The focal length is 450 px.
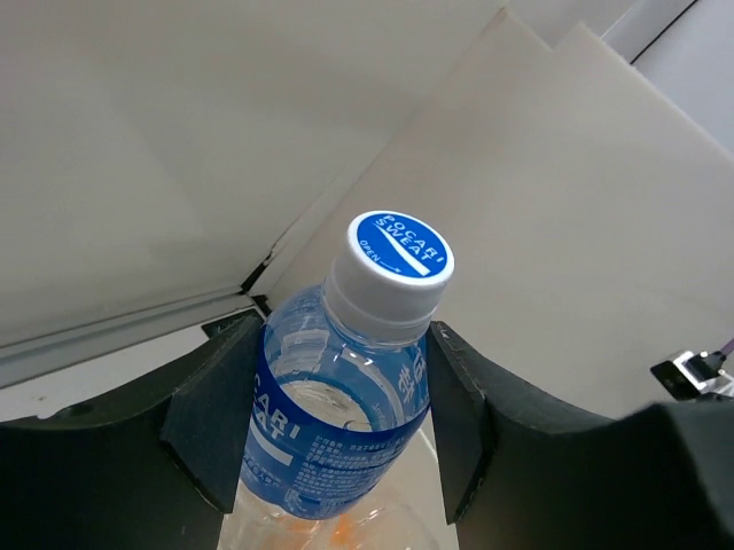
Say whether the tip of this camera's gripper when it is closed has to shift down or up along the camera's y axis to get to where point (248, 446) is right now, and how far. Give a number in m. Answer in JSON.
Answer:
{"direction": "down", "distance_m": 0.023}

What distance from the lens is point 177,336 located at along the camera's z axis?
565 mm

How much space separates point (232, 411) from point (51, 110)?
0.933 ft

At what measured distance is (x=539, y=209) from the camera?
55.0 cm

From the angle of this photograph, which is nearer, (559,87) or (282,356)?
(282,356)

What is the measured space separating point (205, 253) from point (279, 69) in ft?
0.86

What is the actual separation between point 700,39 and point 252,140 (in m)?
0.93

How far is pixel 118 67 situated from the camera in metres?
0.29

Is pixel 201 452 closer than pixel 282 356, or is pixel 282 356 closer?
pixel 201 452

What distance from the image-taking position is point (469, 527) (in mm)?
68

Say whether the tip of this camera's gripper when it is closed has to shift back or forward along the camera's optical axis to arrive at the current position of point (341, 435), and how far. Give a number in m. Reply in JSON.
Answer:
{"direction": "back", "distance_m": 0.032}

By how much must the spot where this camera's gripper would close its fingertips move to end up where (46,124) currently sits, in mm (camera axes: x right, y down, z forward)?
(-195, -117, 137)

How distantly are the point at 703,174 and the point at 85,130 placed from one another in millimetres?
570

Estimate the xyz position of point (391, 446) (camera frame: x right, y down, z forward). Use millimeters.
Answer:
(9, 47, 127)

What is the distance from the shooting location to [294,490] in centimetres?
13.2

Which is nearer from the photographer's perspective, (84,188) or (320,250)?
(84,188)

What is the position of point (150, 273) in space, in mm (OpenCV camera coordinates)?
(-237, -7, 513)

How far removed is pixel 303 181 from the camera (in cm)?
57.8

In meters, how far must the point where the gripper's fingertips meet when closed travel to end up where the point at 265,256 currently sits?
0.56

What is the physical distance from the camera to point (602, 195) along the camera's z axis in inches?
20.23

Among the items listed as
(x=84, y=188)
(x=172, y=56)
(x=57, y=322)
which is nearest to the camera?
(x=172, y=56)

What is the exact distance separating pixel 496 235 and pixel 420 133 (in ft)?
0.56

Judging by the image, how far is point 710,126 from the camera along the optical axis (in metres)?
0.87

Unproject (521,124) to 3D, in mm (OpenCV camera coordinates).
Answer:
(198, -189, 544)

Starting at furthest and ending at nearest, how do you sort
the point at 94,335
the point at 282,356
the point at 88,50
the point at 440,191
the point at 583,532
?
the point at 440,191
the point at 94,335
the point at 88,50
the point at 282,356
the point at 583,532

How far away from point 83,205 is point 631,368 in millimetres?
595

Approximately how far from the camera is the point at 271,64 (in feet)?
1.24
